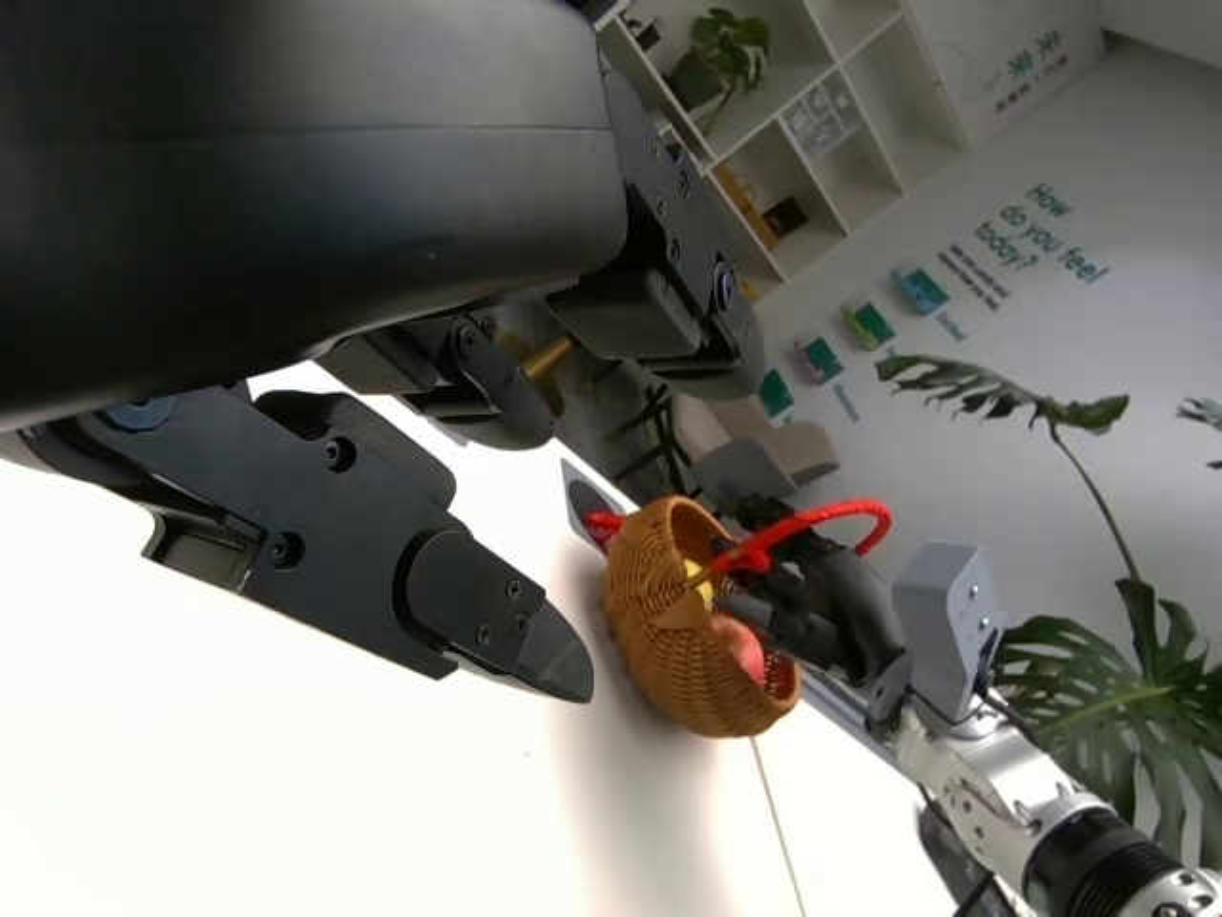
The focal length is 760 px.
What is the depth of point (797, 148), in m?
3.741
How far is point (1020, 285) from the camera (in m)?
3.140
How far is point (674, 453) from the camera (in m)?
3.201
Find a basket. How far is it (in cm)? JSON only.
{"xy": [690, 621], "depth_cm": 50.9}
